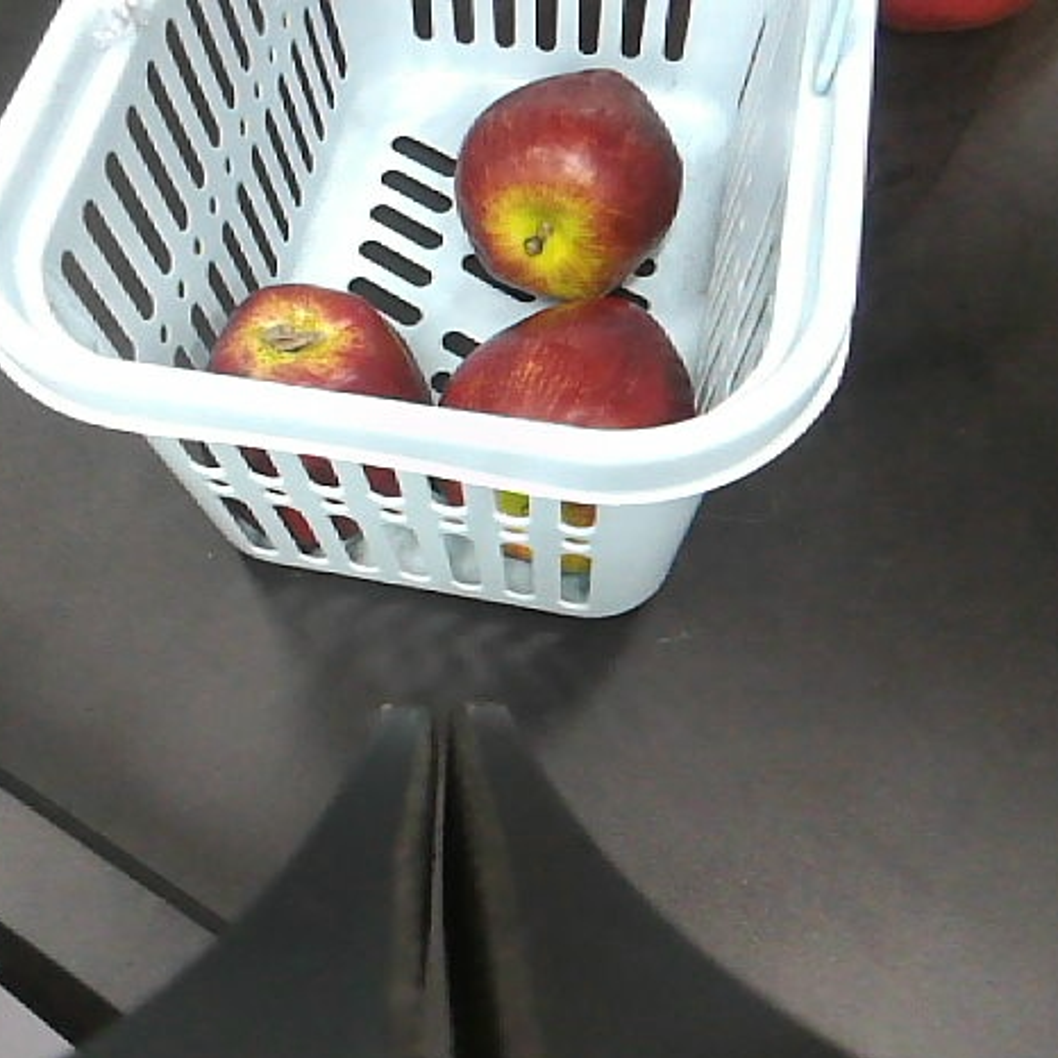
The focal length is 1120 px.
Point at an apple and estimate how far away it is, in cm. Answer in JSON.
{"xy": [571, 171], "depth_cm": 35.0}
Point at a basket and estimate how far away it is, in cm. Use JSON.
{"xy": [194, 153], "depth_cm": 34.4}
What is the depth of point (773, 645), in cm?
36.8
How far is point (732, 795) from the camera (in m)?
0.345
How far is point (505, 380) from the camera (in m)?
0.326
